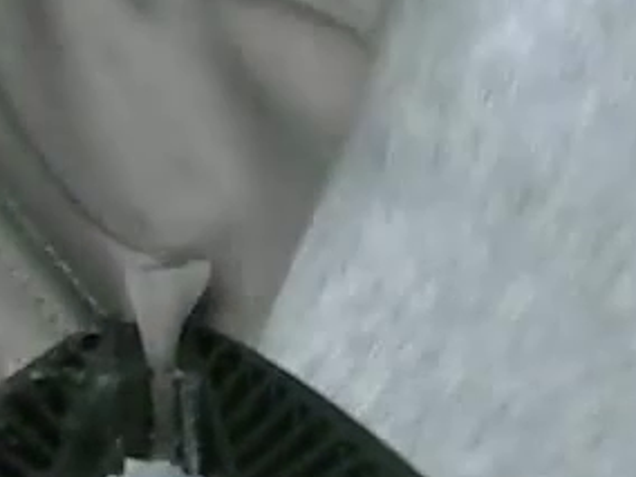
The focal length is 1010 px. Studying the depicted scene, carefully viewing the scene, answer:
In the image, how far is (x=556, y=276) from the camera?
9.88 inches

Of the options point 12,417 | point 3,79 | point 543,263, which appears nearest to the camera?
point 12,417

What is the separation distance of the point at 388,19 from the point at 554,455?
123mm

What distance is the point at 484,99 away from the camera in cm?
23.1

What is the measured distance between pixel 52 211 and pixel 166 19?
0.149 ft

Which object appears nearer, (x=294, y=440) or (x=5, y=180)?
(x=294, y=440)

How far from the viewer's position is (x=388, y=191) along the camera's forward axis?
0.232 m

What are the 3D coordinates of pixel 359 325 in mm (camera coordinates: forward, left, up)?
(241, -10, -21)

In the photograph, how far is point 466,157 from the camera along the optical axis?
0.234 m

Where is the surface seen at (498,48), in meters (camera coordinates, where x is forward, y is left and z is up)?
(0.228, -0.040, 0.042)

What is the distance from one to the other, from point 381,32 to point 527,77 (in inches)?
1.43

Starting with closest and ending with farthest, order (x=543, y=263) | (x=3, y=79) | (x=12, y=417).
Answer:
1. (x=12, y=417)
2. (x=3, y=79)
3. (x=543, y=263)

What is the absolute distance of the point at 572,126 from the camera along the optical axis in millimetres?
239

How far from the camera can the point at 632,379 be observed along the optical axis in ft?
0.882

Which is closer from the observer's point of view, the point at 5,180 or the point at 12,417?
the point at 12,417

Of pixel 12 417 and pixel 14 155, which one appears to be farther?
pixel 14 155

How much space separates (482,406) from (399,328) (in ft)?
0.105

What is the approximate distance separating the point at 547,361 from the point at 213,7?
0.401ft

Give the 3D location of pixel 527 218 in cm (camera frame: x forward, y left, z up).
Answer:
(24.3, -4.9, 0.5)

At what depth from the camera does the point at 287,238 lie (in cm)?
22.5

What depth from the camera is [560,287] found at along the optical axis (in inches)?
9.93

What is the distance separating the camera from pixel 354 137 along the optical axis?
22.6cm
